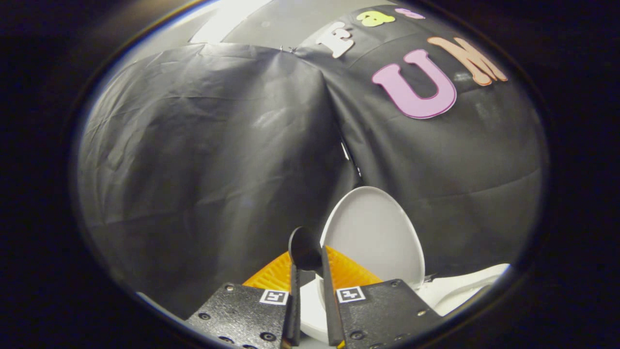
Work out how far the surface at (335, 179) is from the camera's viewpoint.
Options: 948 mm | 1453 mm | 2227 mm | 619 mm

619 mm

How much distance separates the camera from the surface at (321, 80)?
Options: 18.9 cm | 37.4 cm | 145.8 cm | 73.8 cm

73.8 cm

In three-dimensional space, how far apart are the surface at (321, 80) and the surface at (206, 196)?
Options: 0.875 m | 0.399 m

0.875 m

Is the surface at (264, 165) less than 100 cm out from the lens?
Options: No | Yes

Yes

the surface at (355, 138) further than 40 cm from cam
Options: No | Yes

Yes

